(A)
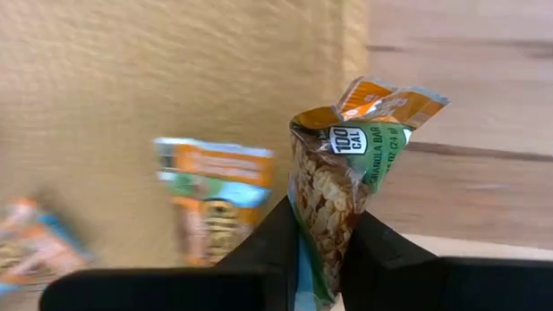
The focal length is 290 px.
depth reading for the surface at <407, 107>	0.079 meters.
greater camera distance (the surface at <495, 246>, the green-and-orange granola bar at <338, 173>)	The surface at <495, 246>.
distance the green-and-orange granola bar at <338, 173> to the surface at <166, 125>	0.075 meters.
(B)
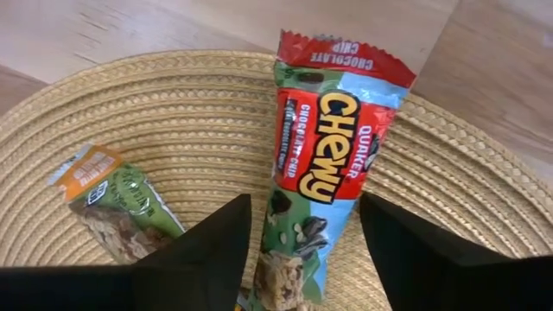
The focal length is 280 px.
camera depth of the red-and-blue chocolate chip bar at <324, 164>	0.084 meters.
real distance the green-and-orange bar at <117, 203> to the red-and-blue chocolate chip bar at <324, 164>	0.081 meters.
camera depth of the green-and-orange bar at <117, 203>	0.107 meters.
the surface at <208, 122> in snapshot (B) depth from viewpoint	0.111 meters.
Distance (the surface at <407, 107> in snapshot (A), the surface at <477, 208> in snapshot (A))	0.072 meters.
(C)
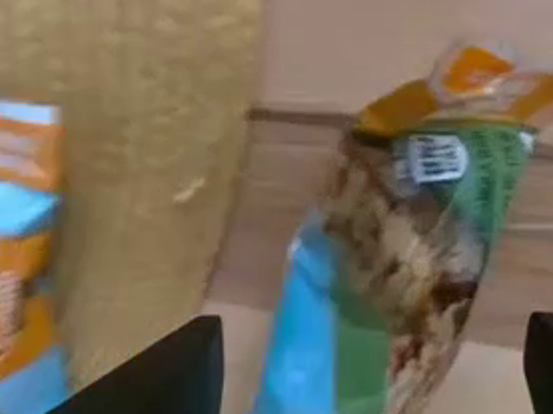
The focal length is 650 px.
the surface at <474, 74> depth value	0.105 meters.
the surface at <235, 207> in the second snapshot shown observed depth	0.090 meters.
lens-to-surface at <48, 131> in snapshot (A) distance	0.123 meters.
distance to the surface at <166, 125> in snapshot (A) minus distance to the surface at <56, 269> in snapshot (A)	-0.021 meters.
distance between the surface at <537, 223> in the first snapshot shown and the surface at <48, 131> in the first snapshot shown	0.210 meters.
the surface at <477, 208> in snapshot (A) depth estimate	0.118 meters.
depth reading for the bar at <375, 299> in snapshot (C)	0.099 meters.
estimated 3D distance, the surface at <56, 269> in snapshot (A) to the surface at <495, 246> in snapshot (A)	0.202 meters.
